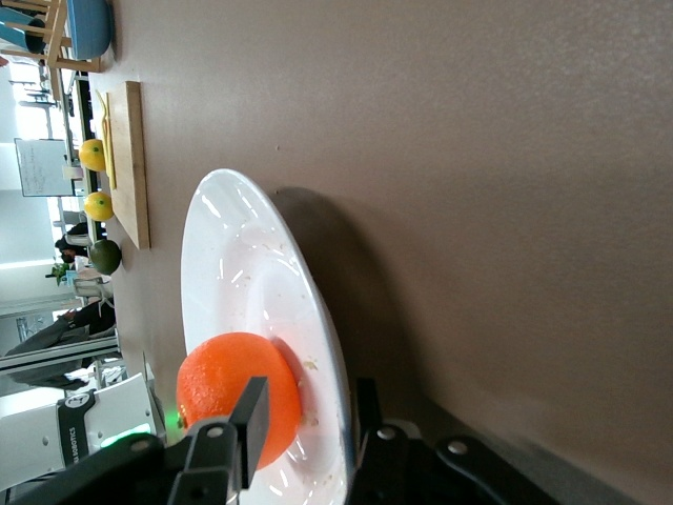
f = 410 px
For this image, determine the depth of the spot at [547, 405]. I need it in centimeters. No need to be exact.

Close to 11 centimeters.

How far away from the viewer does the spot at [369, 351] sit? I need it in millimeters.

Close to 180 millimeters.

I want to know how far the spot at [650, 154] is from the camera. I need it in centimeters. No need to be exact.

That's 9 centimeters.

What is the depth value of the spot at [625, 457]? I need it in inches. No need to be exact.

Its depth is about 4 inches.

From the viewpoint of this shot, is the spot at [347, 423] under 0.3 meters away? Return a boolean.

True

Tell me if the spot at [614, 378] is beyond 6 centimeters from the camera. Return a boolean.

True

